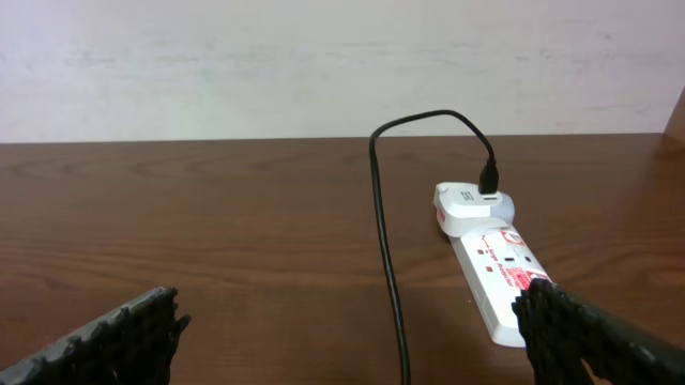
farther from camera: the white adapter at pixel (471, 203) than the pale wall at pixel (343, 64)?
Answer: no
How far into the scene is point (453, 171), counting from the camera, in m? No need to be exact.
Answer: The depth is 0.49 m.
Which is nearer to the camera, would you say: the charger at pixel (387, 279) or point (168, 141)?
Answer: That's the charger at pixel (387, 279).
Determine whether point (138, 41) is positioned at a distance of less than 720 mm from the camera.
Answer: yes
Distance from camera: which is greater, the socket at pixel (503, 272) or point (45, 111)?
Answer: Point (45, 111) lies farther out.
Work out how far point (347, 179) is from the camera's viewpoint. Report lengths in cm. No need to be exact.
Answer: About 49 cm from the camera.
